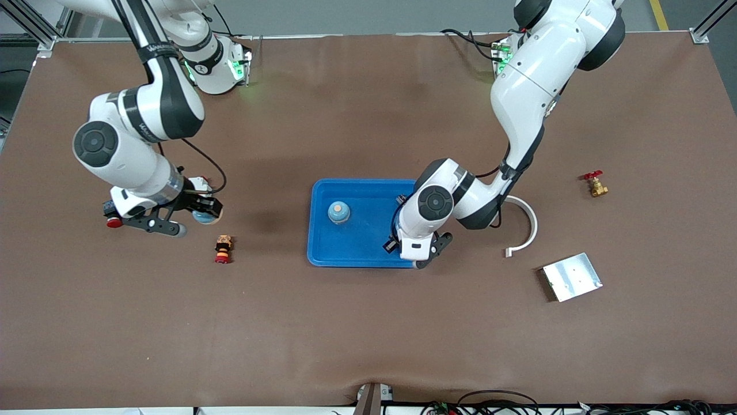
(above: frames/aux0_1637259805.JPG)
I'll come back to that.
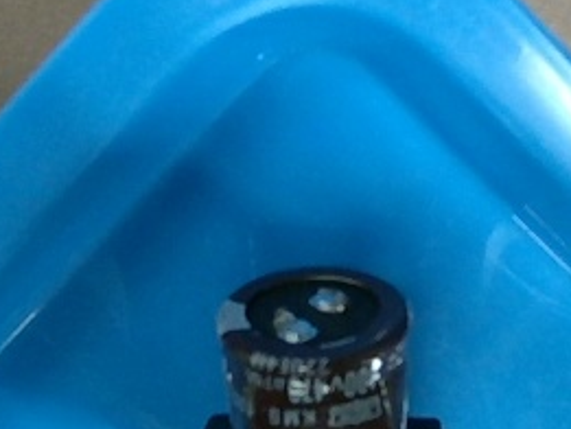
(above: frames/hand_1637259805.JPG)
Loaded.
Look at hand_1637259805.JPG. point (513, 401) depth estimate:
16.3 centimetres
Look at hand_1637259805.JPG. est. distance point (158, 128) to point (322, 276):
3.8 centimetres
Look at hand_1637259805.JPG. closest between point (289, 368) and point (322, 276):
point (289, 368)
